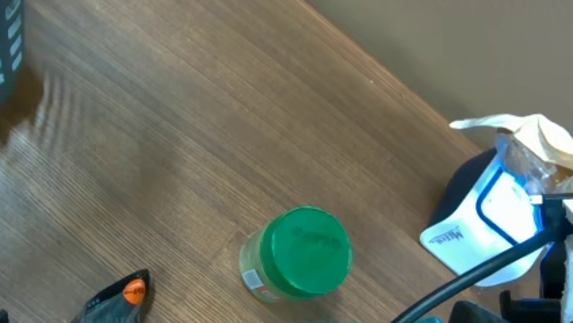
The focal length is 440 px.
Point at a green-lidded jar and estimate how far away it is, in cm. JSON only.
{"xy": [297, 254], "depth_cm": 32.1}
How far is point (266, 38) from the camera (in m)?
0.50
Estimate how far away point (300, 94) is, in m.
0.48
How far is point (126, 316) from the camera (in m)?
0.33
